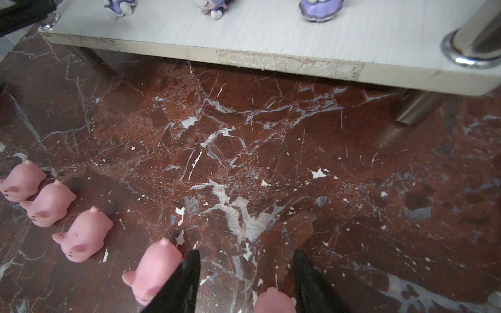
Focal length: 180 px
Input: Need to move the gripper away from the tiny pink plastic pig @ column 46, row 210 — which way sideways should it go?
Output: Right
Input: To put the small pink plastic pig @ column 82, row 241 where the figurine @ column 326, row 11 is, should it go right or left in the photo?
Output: Right
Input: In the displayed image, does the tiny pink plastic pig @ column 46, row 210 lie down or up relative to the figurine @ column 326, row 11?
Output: Down
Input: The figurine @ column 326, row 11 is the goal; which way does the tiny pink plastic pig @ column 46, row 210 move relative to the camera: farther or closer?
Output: Closer
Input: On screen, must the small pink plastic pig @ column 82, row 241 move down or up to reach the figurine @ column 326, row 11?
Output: Up
